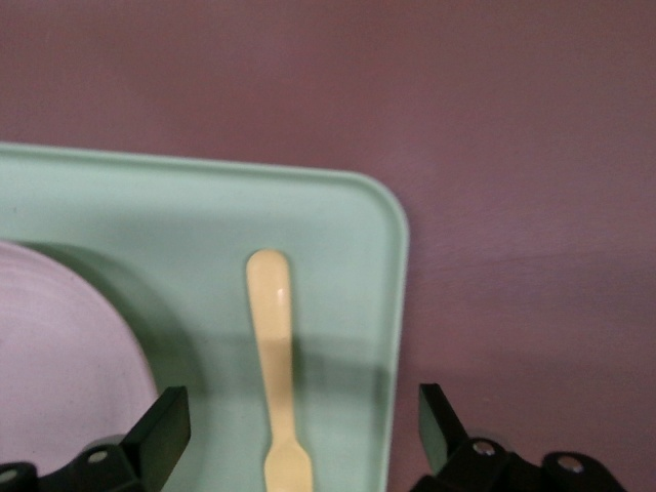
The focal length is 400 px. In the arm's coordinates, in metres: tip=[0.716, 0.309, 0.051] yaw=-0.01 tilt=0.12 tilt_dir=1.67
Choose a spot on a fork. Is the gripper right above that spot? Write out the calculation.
Fork: pixel (277, 370)
Spot straight below the gripper: (311, 358)
Gap right in the image ≈ -0.018 m
Gap up in the image ≈ -0.005 m
Image right, in the arm's axes = (cos(yaw), sin(yaw)) = (cos(-0.01), sin(-0.01)) = (1.000, -0.010)
Image up, in the arm's axes = (-sin(yaw), cos(yaw)) = (0.010, 1.000)
Move = gap right × image right + gap up × image up = -0.018 × (1.000, -0.010) + (-0.005) × (0.010, 1.000) = (-0.018, -0.005) m
New position = tip + move = (0.716, 0.309) + (-0.018, -0.005) = (0.698, 0.304) m
Distance to move = √((-0.018)² + (-0.005)²) = 0.019 m
Lined up (within 0.02 m)? 0.019 < 0.02, so yes
